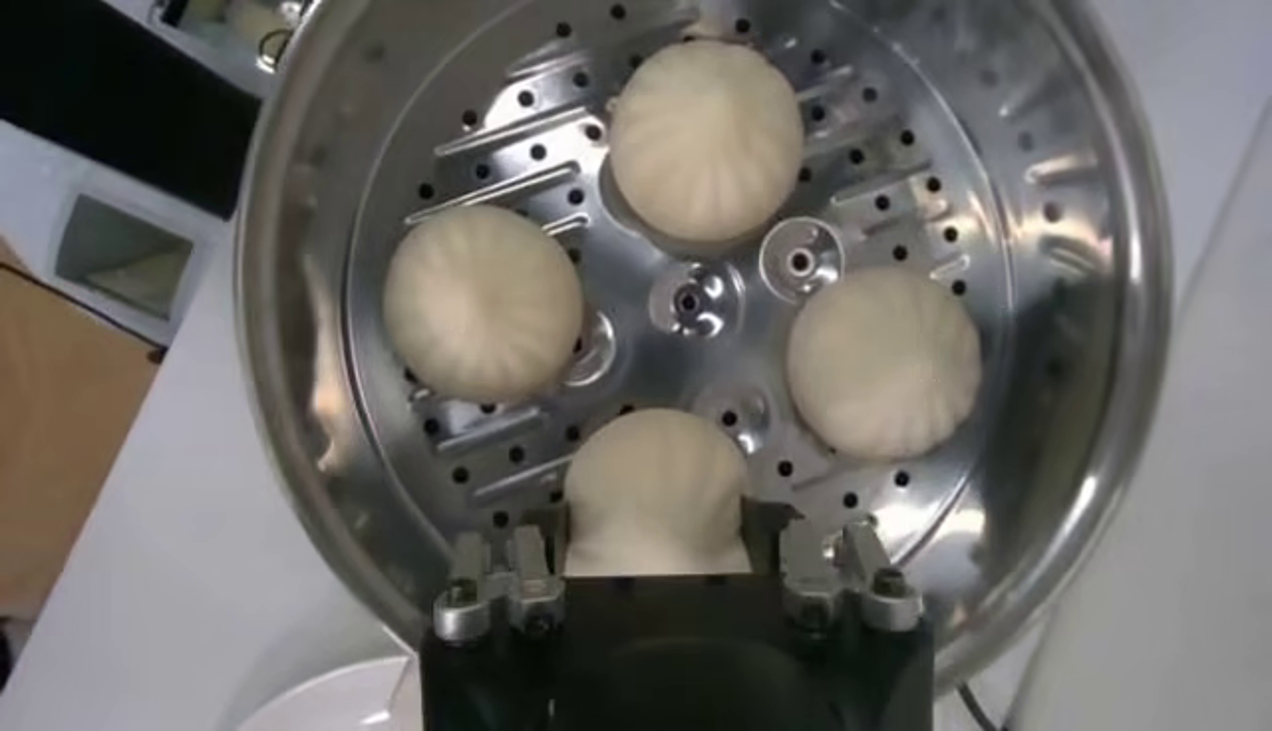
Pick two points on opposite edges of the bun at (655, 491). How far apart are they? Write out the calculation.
True size ≈ 6.4 cm
Endpoints: (565, 493), (744, 490)
Size in the image = √((744 - 565)² + (493 - 490)²) = 179 px
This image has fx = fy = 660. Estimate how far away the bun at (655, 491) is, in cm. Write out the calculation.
Depth = focal length · true size / size in the image = 660 · 6.4 / 179 = 23.6 cm
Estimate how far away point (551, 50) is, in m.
0.27
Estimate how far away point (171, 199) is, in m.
0.89
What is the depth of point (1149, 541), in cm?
44.0
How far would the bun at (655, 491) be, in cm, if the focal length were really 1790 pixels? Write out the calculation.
Depth = focal length · true size / size in the image = 1790 · 6.4 / 179 = 64.0 cm
